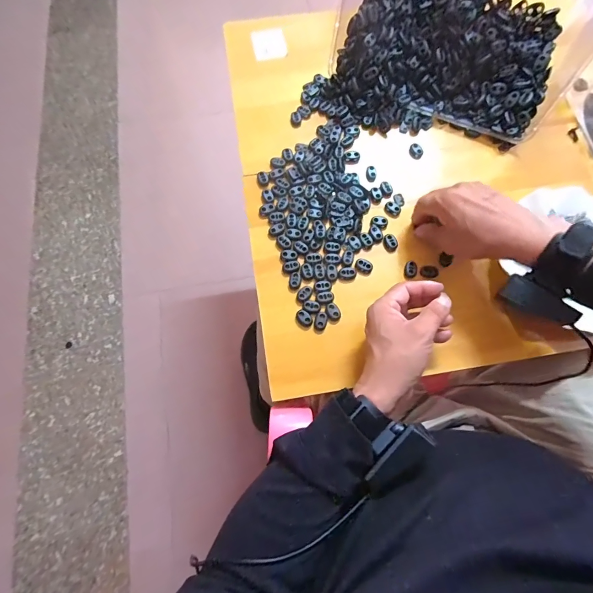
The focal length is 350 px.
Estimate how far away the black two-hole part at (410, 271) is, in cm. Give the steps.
Edges: (411, 260), (411, 279)
Real span ≈ 2.3 cm
Apparent span = 279 − 260 = 19 px
Depth = focal length × real span ÷ apparent span = 350 × 2.3 ÷ 19 = 42.4 cm
